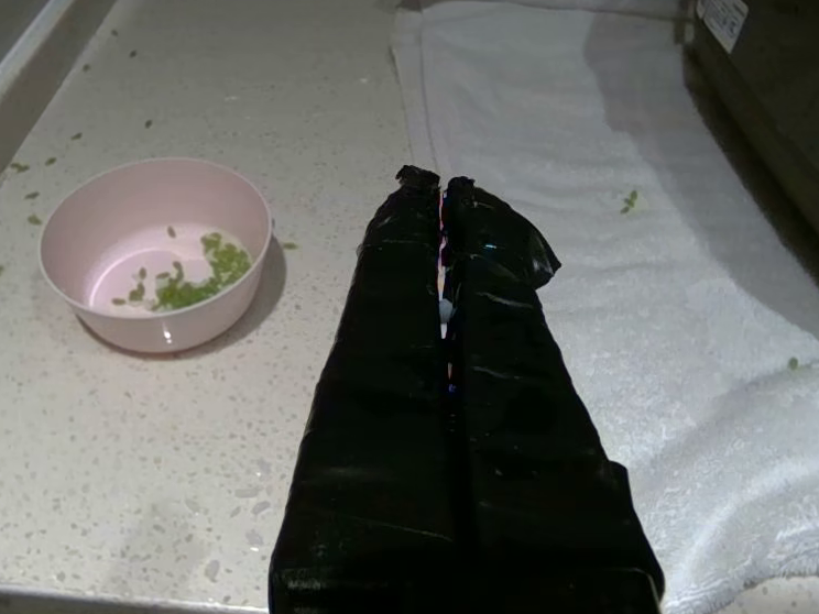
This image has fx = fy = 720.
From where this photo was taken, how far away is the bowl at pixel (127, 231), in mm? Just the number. 420
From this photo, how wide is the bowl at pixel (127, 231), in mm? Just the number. 118
